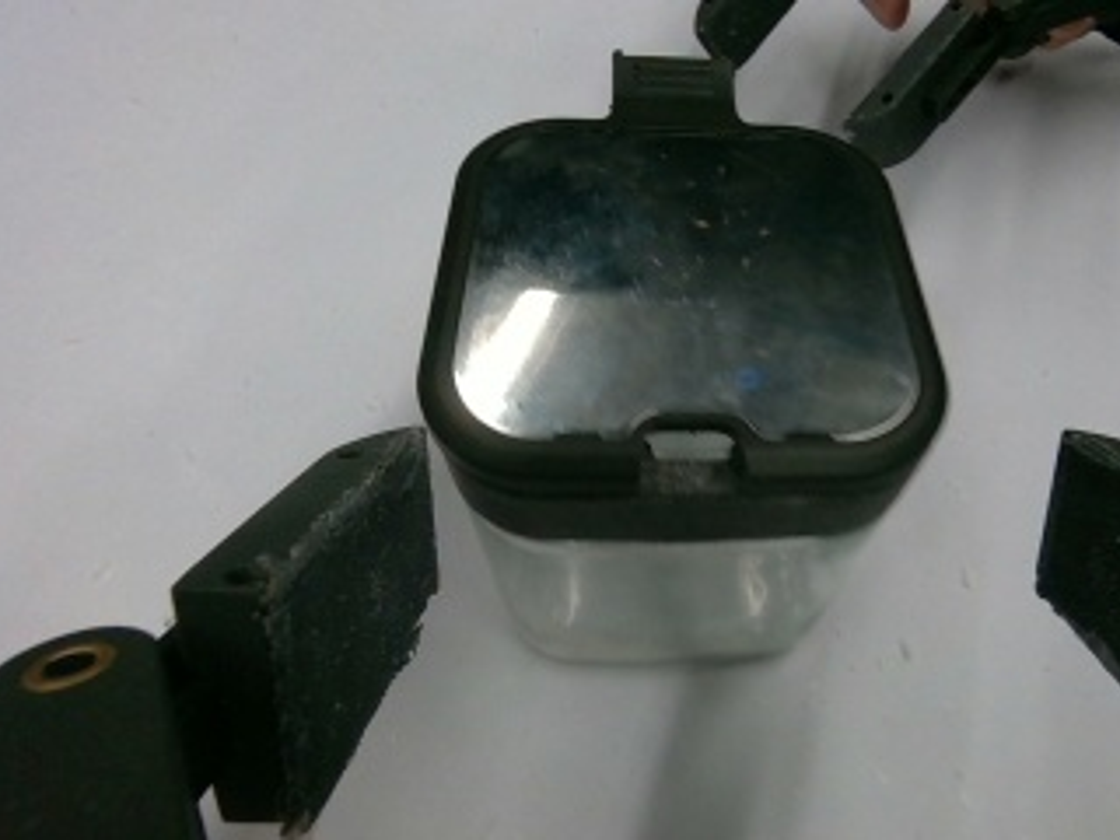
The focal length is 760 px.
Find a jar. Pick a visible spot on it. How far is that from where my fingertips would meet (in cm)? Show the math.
Where the fingertips would meet: at (736, 470), depth ~ 11.4 cm
Jar: at (684, 404), depth ~ 9.9 cm
Ahead = object depth - fingertip depth = 9.9 - 11.4 = -1.5 cm
Right of the fingertips ~ -0.8 cm
Down from the fingertips ~ -1.0 cm
Total distance = sqrt(ahead**2 + right**2 + down**2) = sqrt((-1.5)**2 + (-0.8)**2 + (-1.0)**2) = 2.0 cm
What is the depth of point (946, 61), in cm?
18.5
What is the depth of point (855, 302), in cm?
11.1
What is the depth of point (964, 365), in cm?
21.9
